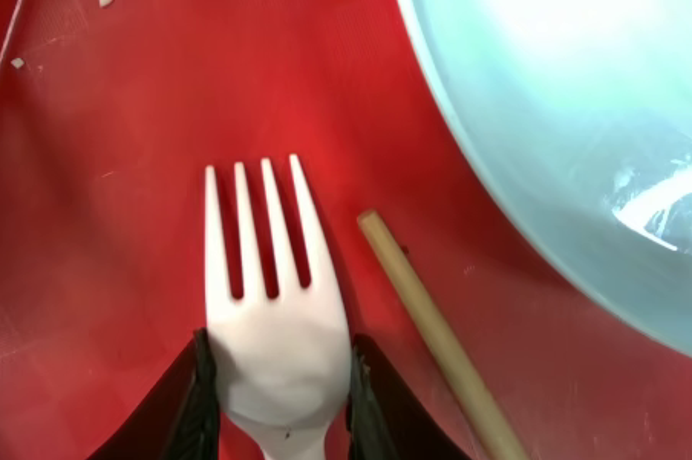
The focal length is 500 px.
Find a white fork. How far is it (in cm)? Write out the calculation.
Pixel: (279, 338)
Opposite edges: (206, 322), (341, 303)
Span in the image = √((341 - 206)² + (322 - 303)²) = 136 px
Real span ≈ 2.5 cm
Depth = focal length · real span / span in the image = 500 · 2.5 / 136 = 9.2 cm
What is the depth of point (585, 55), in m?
0.092
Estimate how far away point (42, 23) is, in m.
0.086
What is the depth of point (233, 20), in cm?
8.8
